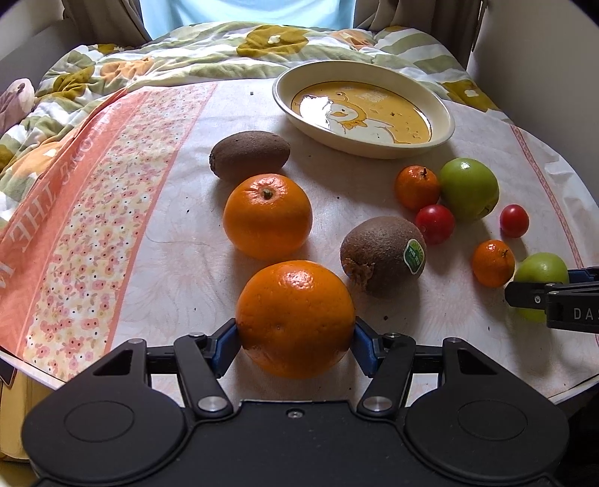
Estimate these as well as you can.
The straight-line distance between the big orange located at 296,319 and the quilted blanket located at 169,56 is 109.7 cm.
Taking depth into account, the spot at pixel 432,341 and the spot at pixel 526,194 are 23.5 cm apart.
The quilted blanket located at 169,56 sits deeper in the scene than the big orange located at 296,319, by 62.7 cm.
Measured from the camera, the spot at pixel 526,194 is 23.8 cm away.
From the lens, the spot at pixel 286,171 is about 23.5 cm away.
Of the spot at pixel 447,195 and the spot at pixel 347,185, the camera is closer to the spot at pixel 447,195.
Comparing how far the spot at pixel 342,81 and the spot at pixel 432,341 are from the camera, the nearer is the spot at pixel 432,341.
